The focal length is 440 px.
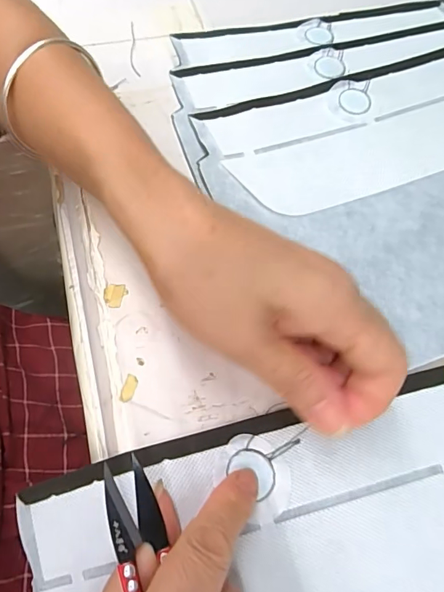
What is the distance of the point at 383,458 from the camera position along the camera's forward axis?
0.227m

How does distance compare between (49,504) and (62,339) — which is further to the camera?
(62,339)

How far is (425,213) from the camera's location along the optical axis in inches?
11.48

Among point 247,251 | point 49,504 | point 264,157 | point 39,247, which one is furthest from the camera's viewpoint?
point 39,247

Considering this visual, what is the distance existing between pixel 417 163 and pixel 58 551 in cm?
30.8

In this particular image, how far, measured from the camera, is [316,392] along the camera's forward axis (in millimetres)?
192

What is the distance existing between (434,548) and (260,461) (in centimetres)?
8.1

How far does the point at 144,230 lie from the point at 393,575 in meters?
0.181

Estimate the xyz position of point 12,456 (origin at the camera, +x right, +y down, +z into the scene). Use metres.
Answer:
(-0.187, 0.142, 0.366)

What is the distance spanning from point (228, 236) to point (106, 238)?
10.7 cm

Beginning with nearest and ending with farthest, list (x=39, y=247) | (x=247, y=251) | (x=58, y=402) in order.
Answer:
(x=247, y=251) < (x=58, y=402) < (x=39, y=247)

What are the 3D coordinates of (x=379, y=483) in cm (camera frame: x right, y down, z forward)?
(7.0, 8.7, 22.2)

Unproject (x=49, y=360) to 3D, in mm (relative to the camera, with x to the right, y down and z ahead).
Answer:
(-186, 68, 447)

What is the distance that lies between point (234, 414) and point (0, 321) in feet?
1.049

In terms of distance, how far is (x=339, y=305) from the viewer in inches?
7.08

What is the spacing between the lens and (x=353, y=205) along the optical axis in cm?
29.0

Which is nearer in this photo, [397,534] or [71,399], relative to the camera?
[397,534]

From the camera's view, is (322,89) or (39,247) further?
(39,247)

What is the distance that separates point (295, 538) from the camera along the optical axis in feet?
0.670

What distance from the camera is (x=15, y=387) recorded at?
1.315ft

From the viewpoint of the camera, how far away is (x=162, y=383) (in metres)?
0.225

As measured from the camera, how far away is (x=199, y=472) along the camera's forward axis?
0.209 m

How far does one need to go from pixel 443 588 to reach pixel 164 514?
0.403 feet
